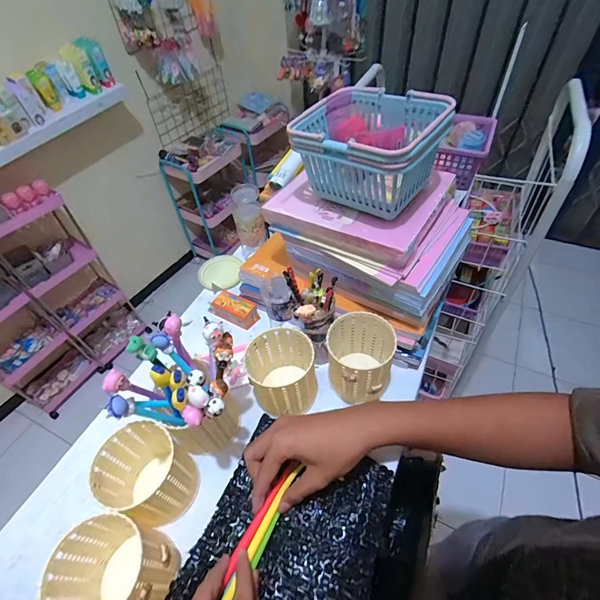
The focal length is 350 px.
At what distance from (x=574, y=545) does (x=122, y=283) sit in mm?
2091

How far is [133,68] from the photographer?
146.0 centimetres

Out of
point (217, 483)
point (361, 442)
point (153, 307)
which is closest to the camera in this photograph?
point (361, 442)

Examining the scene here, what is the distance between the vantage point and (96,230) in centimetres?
174.5

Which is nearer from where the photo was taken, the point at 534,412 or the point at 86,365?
the point at 534,412

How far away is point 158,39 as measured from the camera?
4.502 ft

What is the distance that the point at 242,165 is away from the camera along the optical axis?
2.108 m

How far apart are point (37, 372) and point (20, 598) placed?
5.075 feet

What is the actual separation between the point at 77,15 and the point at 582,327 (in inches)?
102.43

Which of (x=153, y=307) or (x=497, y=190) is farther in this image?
(x=153, y=307)

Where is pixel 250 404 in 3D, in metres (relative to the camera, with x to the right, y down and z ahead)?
(-0.069, 0.146, 0.484)

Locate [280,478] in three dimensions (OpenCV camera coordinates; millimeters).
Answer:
(-22, 205, 400)

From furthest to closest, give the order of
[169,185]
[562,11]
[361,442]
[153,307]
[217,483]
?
1. [153,307]
2. [169,185]
3. [562,11]
4. [217,483]
5. [361,442]

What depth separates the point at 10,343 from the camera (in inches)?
57.50

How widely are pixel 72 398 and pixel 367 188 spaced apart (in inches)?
72.33

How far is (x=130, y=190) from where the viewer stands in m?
1.776

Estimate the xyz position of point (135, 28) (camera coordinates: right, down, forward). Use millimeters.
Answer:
(-625, -1030, 1319)

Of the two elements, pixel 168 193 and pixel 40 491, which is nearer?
pixel 40 491

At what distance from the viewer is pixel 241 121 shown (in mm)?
1893

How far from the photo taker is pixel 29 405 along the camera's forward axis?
163.9 cm

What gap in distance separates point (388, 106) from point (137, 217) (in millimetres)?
1756

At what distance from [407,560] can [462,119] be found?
2.501ft

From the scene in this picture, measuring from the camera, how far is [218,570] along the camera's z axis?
348mm
